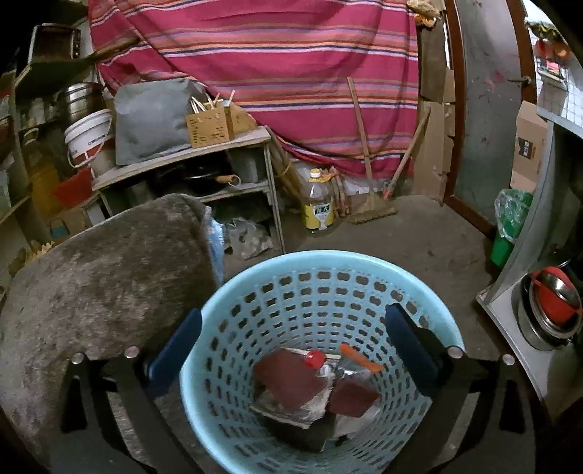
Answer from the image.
Can you tell how far the blue basket is from the camera? Answer in a sentence. From where the picture was taken, the blue basket is about 28.8 cm away.
How long would a straight line from the bottle seen at x=316, y=213 to the blue basket seen at x=316, y=298 be? Answer in a sentence. In the real scene, the bottle seen at x=316, y=213 and the blue basket seen at x=316, y=298 are separated by 82.4 cm, point to point.
Before I do anything, I need to know how wide the bottle seen at x=316, y=213 is. Answer in a sentence. The bottle seen at x=316, y=213 is approximately 13.7 cm in width.
